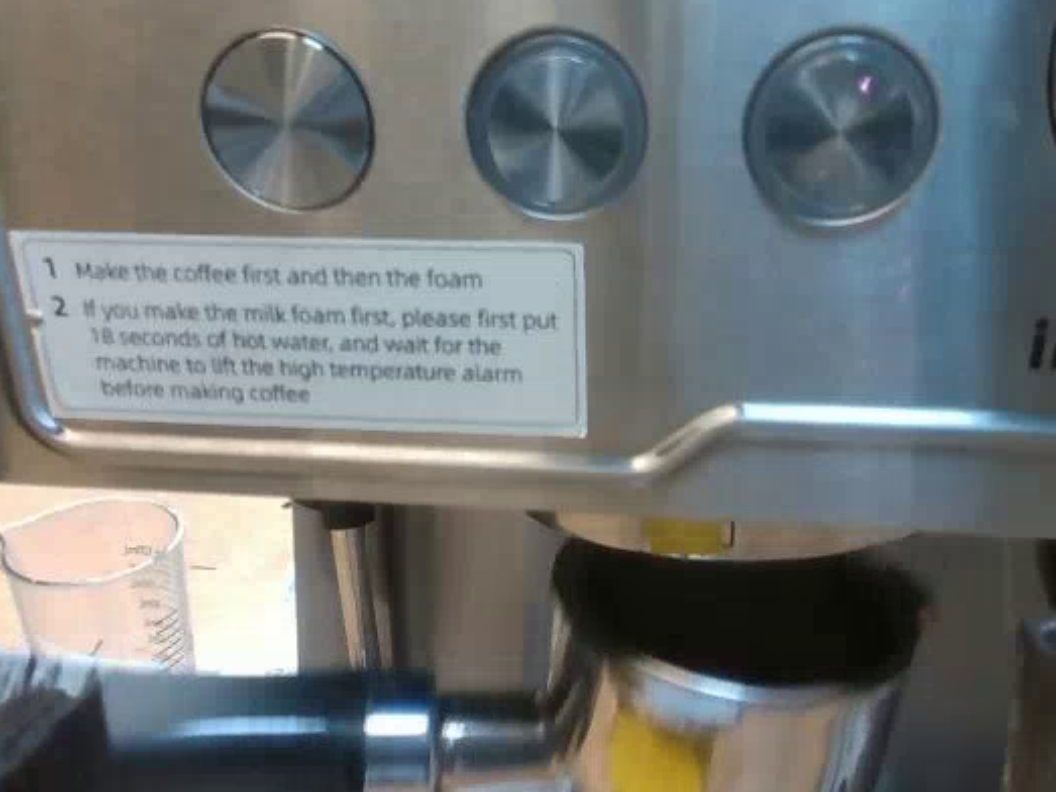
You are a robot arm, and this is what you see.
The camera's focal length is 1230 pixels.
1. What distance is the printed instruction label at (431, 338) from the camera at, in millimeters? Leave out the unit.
152
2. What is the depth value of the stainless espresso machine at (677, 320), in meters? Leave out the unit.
0.146
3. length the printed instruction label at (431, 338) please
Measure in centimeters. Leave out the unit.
7.0
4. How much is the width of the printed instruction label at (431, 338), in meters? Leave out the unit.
0.024
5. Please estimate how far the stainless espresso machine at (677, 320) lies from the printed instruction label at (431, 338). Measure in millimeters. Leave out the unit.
30
